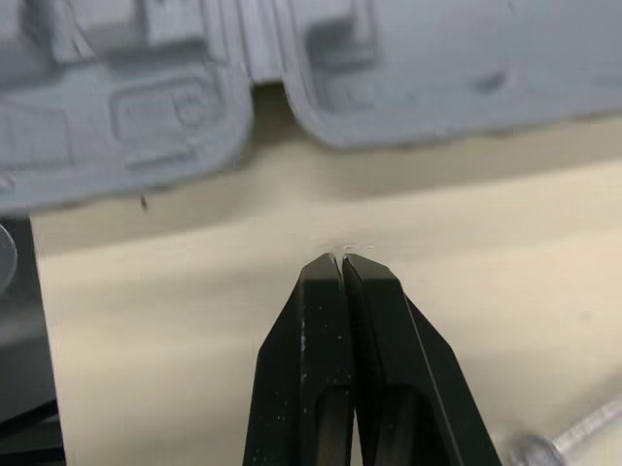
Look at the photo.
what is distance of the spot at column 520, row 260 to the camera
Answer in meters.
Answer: 0.106 m
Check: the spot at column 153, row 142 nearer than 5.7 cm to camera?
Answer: no
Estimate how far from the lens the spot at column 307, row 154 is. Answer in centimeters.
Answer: 10.5 cm
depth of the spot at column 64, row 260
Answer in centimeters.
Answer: 10.5 cm
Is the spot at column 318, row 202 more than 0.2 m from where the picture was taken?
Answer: no
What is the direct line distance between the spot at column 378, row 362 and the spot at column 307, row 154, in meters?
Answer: 0.063 m
